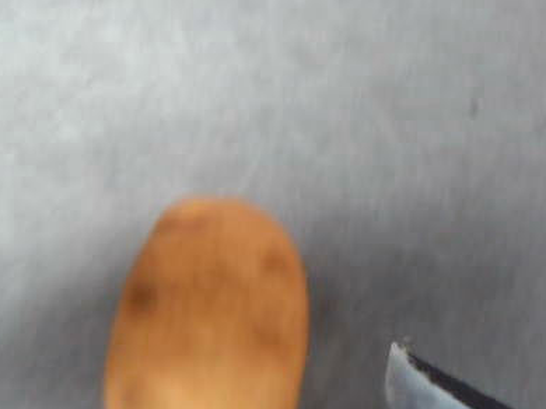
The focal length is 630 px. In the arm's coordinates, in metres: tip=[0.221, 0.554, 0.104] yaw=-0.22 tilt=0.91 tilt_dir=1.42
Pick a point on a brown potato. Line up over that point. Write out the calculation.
Brown potato: at (209, 334)
Spot straight below the gripper: (189, 404)
Gap right in the image ~ 0.005 m
Gap up in the image ~ 0.018 m
Image right, in the arm's axes = (cos(yaw), sin(yaw)) = (cos(-0.22), sin(-0.22)) = (0.976, -0.218)
Image up, in the arm's axes = (-sin(yaw), cos(yaw)) = (0.218, 0.976)
Move = gap right * image right + gap up * image up = 0.005 * (0.976, -0.218) + 0.018 * (0.218, 0.976) = (0.009, 0.016) m
Goal = tip + move = (0.221, 0.554) + (0.009, 0.016) = (0.230, 0.570) m
Length of the move = sqrt(0.009**2 + 0.016**2) = 0.018 m
Lined up before moving (within 0.02 m)? 0.018 < 0.02, so yes
